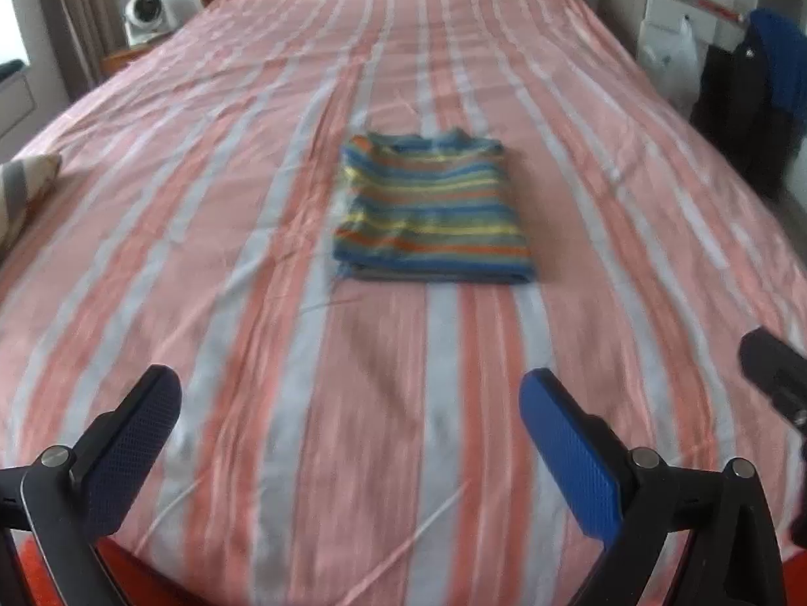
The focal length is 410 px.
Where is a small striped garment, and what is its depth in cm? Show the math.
Position in the image: (430, 208)
Edges: (350, 202), (512, 207)
Apparent size = √((512 − 350)² + (207 − 202)²) = 162 px
Real size ≈ 16.6 cm
Distance = focal length × real size / apparent size = 410 × 16.6 / 162 = 42.0 cm
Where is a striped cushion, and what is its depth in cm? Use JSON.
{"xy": [2, 197], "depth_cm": 43.0}
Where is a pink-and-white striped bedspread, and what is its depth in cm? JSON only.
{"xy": [349, 476], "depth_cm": 24.1}
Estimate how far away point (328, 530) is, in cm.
21.7
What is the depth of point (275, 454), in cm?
25.4
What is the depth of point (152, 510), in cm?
22.0
